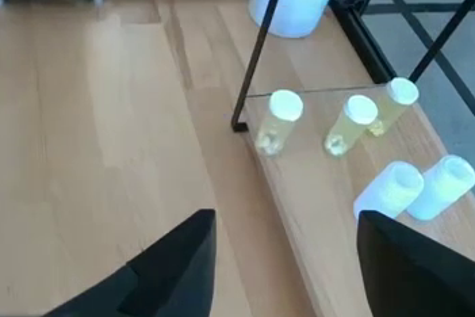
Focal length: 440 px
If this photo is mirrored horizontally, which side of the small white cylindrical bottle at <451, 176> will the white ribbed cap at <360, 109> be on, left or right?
right
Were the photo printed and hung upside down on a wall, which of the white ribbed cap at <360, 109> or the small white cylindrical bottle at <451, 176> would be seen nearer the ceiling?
the small white cylindrical bottle
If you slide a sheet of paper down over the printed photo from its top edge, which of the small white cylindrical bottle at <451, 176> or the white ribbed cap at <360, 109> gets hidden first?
the white ribbed cap
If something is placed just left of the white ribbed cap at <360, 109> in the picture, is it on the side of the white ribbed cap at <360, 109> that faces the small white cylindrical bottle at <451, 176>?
no
